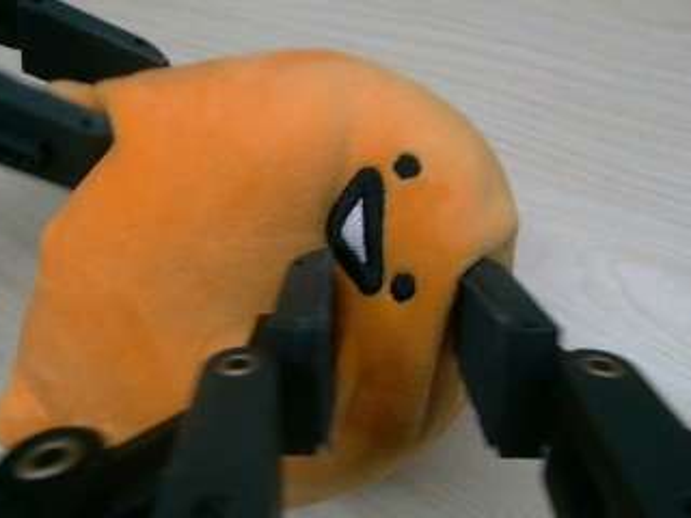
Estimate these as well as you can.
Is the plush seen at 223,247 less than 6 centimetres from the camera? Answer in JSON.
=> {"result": false}
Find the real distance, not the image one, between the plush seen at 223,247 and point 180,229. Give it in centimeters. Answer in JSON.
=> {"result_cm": 1}
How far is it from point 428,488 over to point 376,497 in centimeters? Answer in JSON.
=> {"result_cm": 2}
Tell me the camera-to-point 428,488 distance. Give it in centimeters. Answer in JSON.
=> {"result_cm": 16}
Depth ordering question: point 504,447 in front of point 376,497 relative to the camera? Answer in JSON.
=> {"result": true}
